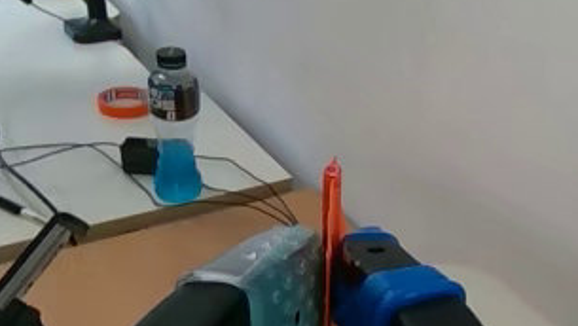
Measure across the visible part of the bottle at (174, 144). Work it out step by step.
Real span ≈ 22.6 cm
Edges: (173, 48), (176, 201)
Apparent span = sqrt((176 - 173)^2 + (201 - 48)^2) = 153 px
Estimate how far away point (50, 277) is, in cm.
94.5
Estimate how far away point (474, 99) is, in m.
0.842
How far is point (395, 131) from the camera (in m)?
0.978
